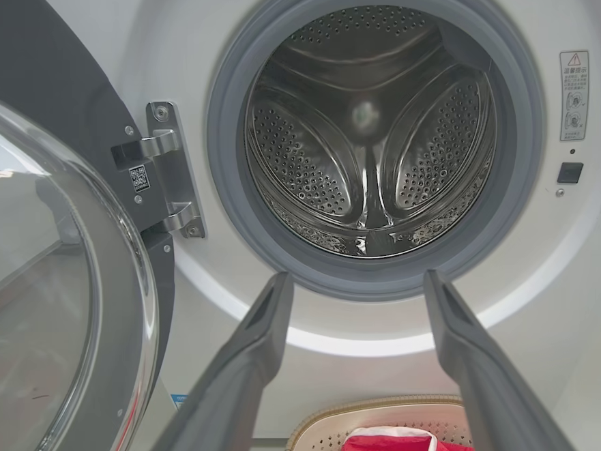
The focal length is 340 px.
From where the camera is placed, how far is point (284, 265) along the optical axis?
0.330 m

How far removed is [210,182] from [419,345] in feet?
0.883

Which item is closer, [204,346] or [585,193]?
[585,193]

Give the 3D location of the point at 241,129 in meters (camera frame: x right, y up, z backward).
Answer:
(-0.052, 0.087, -0.309)

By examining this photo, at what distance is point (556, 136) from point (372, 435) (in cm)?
38.1

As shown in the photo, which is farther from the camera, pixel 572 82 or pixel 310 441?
pixel 310 441

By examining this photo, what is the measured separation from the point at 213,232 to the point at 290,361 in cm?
15.8

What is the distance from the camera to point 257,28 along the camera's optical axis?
10.06 inches

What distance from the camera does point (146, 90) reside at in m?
0.276

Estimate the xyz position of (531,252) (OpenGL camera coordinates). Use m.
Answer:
(0.220, -0.026, -0.290)

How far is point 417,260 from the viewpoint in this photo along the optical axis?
32.7 centimetres

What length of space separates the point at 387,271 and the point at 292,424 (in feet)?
0.776

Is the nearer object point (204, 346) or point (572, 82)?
point (572, 82)

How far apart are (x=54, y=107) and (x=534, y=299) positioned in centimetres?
39.9

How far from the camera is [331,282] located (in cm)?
32.8

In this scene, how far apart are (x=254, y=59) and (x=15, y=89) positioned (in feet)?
0.494

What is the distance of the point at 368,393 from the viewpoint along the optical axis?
38.4 centimetres

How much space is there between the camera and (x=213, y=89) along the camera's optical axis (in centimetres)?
27.6

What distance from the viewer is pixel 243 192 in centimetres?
32.5

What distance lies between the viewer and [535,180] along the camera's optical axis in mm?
257

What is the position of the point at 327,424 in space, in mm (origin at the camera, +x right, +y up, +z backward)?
(32, -232, -389)
